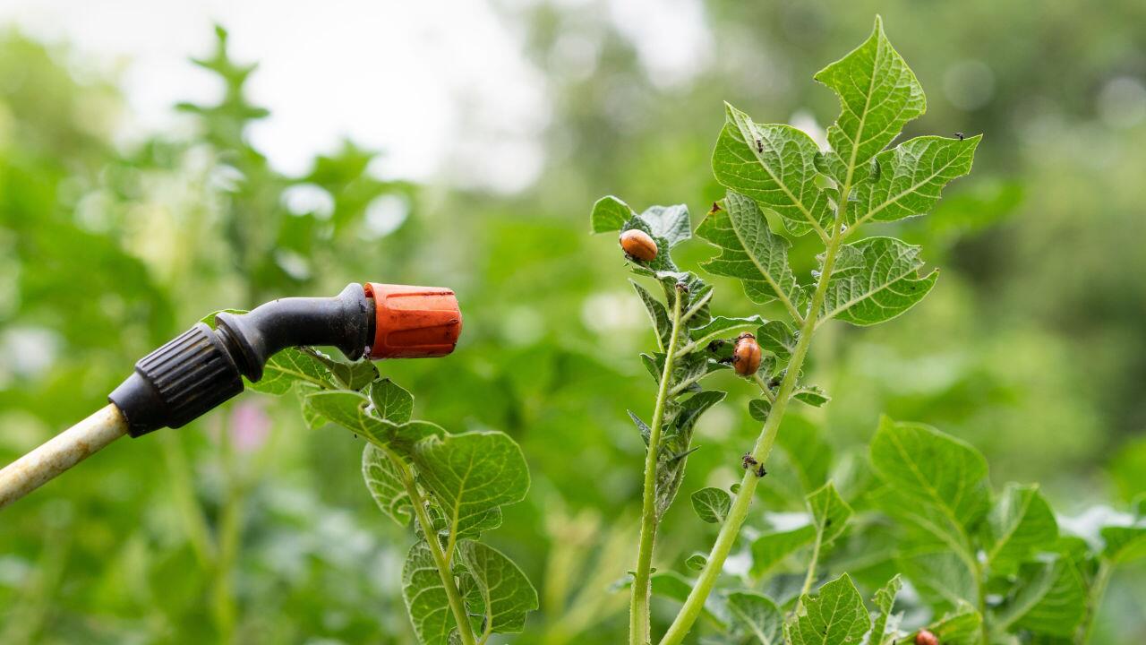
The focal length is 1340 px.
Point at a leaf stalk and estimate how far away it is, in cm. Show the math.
Location: (650, 498)
Edges: (633, 643), (678, 292)
Apparent span = sqrt((678 - 633)^2 + (643 - 292)^2) = 354 px
Actual span ≈ 9.4 cm
Distance = focal length * actual span / apparent span = 1340 * 9.4 / 354 = 35.6 cm
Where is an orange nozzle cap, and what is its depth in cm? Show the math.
Location: (414, 321)
Edges: (373, 314), (461, 327)
Apparent span = sqrt((461 - 373)^2 + (327 - 314)^2) = 89 px
Actual span ≈ 2.4 cm
Distance = focal length * actual span / apparent span = 1340 * 2.4 / 89 = 36.1 cm
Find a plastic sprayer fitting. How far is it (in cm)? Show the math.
Location: (277, 331)
Edges: (111, 396), (455, 300)
Apparent span = sqrt((455 - 111)^2 + (396 - 300)^2) = 357 px
Actual span ≈ 9.3 cm
Distance = focal length * actual span / apparent span = 1340 * 9.3 / 357 = 34.9 cm
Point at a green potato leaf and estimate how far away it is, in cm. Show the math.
Location: (868, 103)
Edges: (845, 184), (881, 20)
Apparent span = sqrt((881 - 845)^2 + (184 - 20)^2) = 168 px
Actual span ≈ 4.5 cm
Distance = focal length * actual span / apparent span = 1340 * 4.5 / 168 = 35.9 cm
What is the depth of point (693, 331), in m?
0.36
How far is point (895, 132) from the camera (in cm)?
36.5
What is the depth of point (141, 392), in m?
0.34
